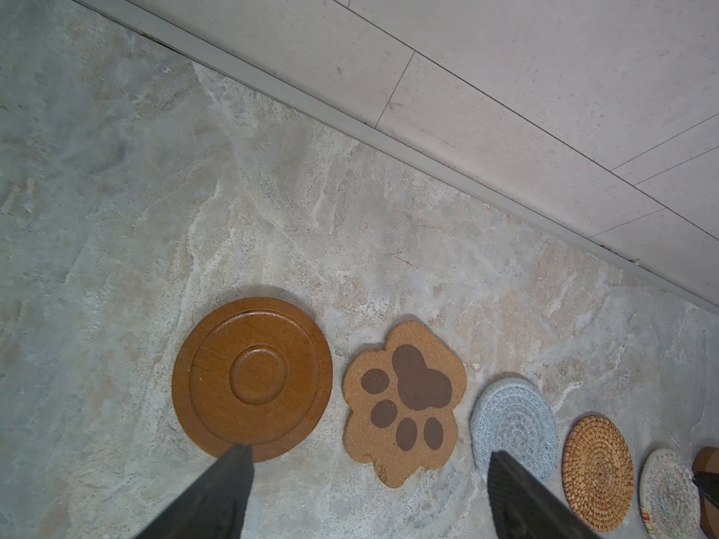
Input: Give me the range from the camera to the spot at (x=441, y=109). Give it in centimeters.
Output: 29.8 cm
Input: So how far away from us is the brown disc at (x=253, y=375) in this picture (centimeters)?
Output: 22.4 cm
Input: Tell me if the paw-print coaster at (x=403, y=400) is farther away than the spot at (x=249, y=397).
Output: yes
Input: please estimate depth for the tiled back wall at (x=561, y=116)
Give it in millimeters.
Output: 275 mm
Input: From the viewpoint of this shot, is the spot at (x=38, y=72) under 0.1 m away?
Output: no
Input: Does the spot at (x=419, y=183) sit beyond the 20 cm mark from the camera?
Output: yes
